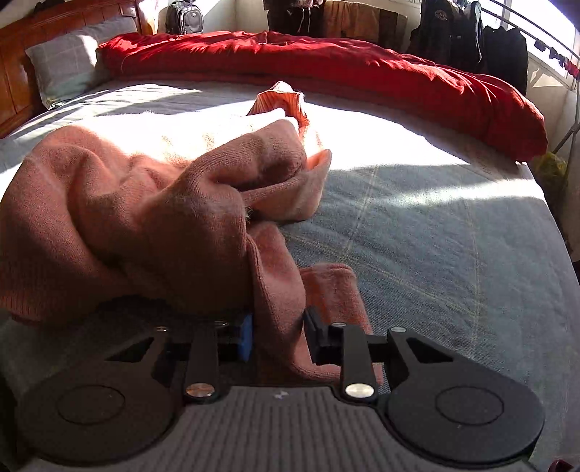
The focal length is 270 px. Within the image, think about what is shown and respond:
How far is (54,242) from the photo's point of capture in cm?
13.3

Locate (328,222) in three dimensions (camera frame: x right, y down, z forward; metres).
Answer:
(0.050, -0.028, 0.280)

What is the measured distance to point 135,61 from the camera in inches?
31.53

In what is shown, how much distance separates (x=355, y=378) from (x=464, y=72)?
108.5 centimetres

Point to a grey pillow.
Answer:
[62,69]

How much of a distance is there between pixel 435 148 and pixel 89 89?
1.40 m

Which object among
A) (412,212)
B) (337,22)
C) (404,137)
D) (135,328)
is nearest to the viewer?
(135,328)

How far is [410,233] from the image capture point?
28.2 cm

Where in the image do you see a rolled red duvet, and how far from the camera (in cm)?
(363,69), 55.3 cm

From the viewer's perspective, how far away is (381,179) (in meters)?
0.35

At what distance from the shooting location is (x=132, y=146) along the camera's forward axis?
9.24 inches

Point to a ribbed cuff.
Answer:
(281, 100)

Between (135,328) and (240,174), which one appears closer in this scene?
(240,174)

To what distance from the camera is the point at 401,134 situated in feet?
1.54

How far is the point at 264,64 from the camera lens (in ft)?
2.14

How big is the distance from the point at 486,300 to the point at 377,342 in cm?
23.5

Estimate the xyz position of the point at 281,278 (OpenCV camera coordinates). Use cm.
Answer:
(0.1, 1.8, 16.6)

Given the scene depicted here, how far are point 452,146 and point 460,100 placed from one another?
16.2 centimetres

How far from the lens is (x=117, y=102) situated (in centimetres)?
62.9

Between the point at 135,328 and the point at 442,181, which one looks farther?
the point at 442,181
